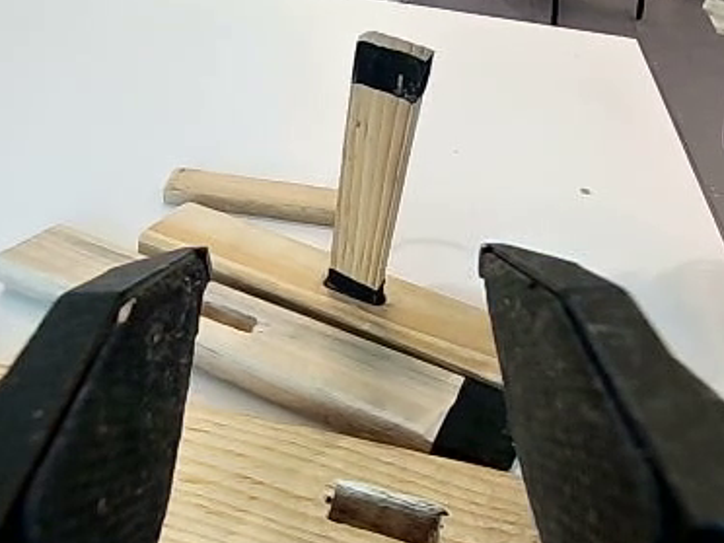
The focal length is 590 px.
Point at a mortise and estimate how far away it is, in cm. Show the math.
Position in the image: (411, 518)
Endpoints: (328, 496), (440, 528)
Span in pixels = √((440 − 328)² + (528 − 496)²) = 116 px
Real span ≈ 3.8 cm
Depth = focal length × real span ÷ span in pixels = 590 × 3.8 ÷ 116 = 19.3 cm
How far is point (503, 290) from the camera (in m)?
0.092
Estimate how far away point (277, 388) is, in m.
0.237
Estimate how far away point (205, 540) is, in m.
0.184
